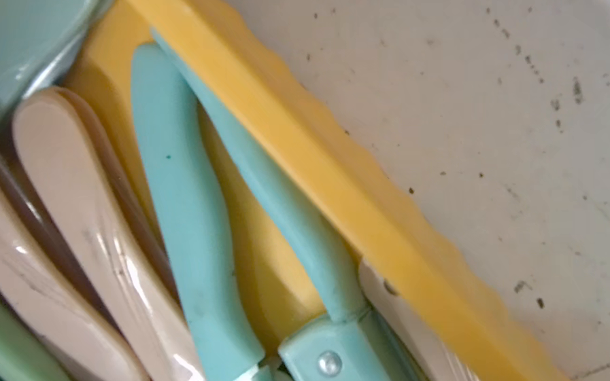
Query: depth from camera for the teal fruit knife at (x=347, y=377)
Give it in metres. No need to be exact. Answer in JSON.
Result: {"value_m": 0.12}
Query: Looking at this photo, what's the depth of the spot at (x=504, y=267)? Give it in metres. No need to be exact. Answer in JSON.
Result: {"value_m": 0.12}
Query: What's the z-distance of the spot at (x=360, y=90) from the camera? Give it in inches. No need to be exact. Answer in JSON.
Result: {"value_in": 5}
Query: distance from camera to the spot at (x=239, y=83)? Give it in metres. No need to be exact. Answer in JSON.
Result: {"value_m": 0.06}
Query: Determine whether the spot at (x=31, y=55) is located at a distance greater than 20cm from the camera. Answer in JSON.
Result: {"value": false}
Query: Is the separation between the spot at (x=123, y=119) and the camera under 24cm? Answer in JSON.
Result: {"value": true}
